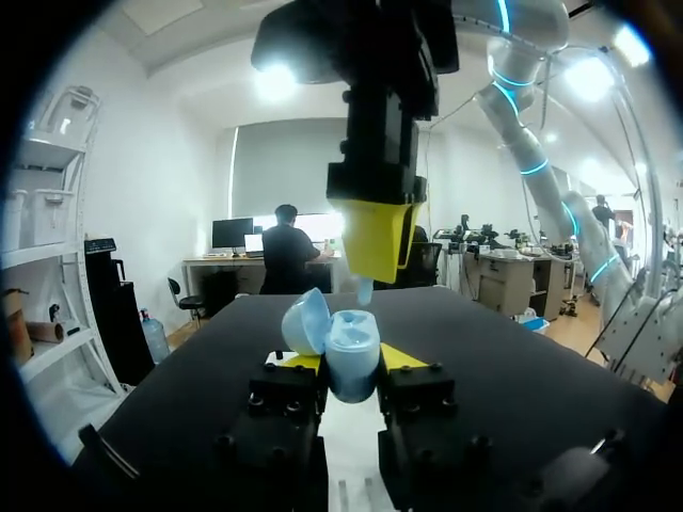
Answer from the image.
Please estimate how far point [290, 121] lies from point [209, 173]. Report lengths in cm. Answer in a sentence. From point [290, 121] to point [209, 173] it is 127.0 cm.
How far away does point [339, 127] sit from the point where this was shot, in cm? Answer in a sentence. From the lens, point [339, 127] is about 254.2 cm away.
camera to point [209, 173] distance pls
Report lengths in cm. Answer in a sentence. Point [209, 173] is at a depth of 233.5 cm.
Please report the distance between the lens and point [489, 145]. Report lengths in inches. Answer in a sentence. The camera sees point [489, 145] at a depth of 99.8 in.
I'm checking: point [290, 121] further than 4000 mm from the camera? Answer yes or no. No.
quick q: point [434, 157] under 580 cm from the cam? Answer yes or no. Yes.
